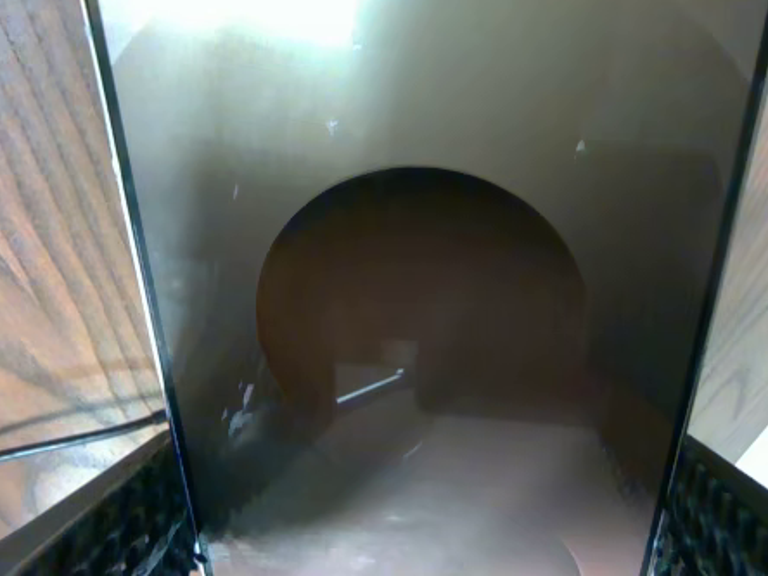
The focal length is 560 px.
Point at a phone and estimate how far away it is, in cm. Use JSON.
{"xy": [429, 134], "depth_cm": 6.9}
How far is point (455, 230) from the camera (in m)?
0.073
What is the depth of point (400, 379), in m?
0.082
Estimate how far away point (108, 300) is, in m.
0.225
